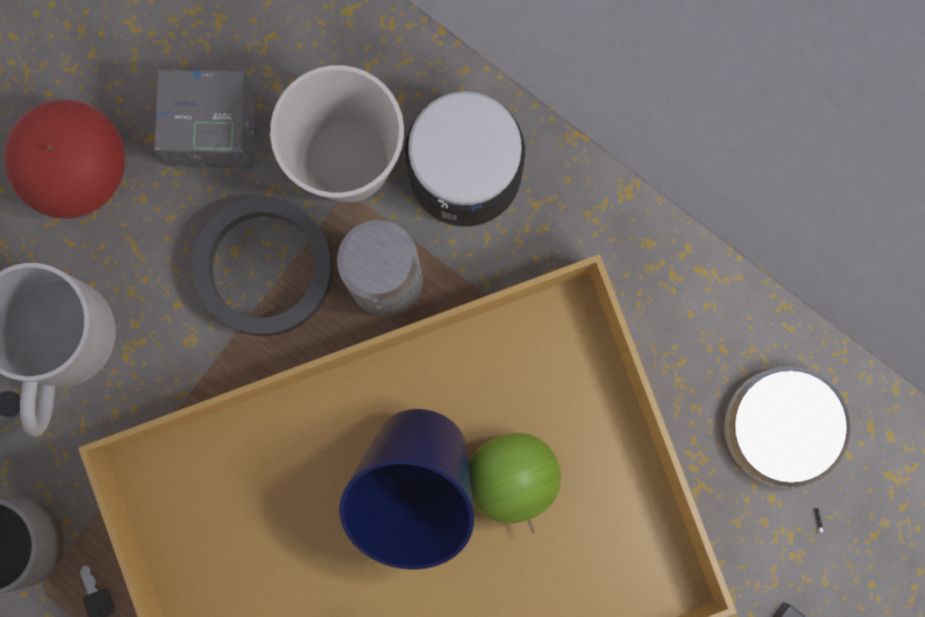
Input: 0.04 meters wide hole, the jar pass or not
Output: no
Input: Jaw opening for the cup at (410,496), in m?
Output: 0.09
Input: Quick check: the box at (204,119) wider than 0.048 meters?
Output: yes
Input: What distance separates the box at (204,119) from the camera, in m?
Output: 1.31
